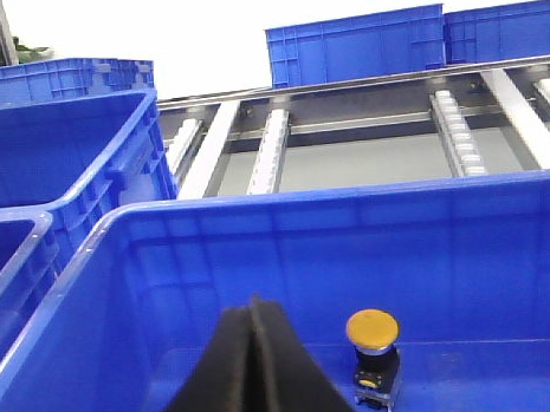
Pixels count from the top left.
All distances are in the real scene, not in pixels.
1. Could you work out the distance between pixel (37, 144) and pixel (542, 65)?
Close to 86.5 centimetres.
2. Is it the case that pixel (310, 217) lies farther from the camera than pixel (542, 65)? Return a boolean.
False
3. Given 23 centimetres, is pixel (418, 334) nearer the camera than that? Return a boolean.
False
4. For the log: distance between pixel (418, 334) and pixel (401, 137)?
I get 63.6 centimetres.
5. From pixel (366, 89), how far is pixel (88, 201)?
~68.9 centimetres
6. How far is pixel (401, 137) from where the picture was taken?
Roughly 110.6 centimetres from the viewpoint.
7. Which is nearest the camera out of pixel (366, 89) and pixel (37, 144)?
The nearer one is pixel (37, 144).
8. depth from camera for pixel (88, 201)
Pixel (88, 201) sits about 56.3 centimetres away.
